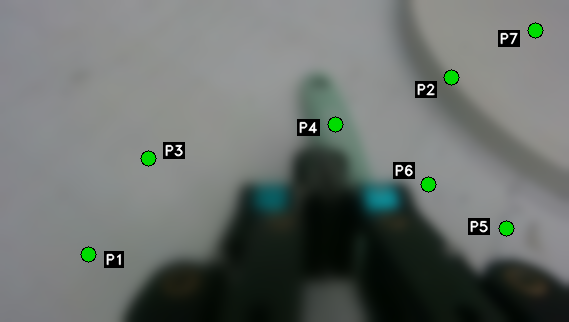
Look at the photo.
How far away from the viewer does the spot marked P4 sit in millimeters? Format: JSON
{"estimate_mm": 123}
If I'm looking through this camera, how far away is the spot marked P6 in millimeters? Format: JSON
{"estimate_mm": 114}
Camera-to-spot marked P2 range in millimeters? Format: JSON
{"estimate_mm": 122}
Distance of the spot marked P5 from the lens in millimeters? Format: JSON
{"estimate_mm": 106}
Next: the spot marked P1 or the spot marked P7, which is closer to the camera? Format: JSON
{"estimate": "spot marked P1"}
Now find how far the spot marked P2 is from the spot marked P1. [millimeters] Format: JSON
{"estimate_mm": 154}
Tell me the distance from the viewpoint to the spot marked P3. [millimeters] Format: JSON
{"estimate_mm": 121}
